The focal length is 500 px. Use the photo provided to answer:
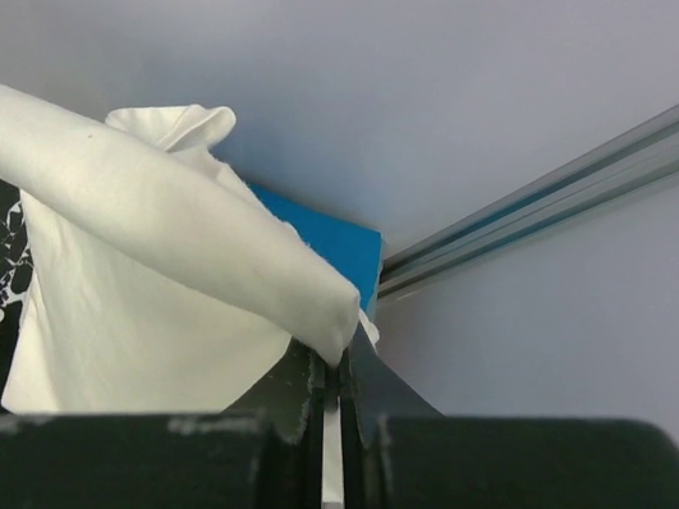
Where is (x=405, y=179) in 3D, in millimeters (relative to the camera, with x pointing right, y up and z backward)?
(52, 58, -393)

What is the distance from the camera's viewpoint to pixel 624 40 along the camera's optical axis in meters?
0.245

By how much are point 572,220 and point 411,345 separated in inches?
7.69

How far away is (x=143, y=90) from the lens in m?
0.371

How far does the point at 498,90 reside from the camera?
29.3cm

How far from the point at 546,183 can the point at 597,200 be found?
0.126 feet

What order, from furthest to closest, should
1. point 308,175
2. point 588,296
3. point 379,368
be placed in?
1. point 308,175
2. point 588,296
3. point 379,368

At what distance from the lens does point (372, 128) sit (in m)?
0.349

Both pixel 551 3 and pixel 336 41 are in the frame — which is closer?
pixel 551 3

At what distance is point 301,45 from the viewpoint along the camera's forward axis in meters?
0.298

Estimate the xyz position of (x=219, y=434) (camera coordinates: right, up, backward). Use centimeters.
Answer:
(-0.8, -1.2, -3.3)

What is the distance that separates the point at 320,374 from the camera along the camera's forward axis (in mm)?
98

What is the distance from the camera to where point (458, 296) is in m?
0.438

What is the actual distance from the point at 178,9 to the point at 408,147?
0.172 meters

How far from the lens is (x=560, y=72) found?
27.1 cm

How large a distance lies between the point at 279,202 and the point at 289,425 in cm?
37.5

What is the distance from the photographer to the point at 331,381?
95 millimetres

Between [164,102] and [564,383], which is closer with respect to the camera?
[564,383]

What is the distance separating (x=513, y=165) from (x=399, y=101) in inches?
3.70

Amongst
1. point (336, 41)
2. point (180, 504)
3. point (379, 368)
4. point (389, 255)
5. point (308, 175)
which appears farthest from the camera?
point (389, 255)

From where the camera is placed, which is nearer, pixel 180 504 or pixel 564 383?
pixel 180 504

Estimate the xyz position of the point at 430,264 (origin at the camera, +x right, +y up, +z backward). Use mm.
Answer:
(82, -9, -454)

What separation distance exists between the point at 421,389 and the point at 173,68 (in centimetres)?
32.1
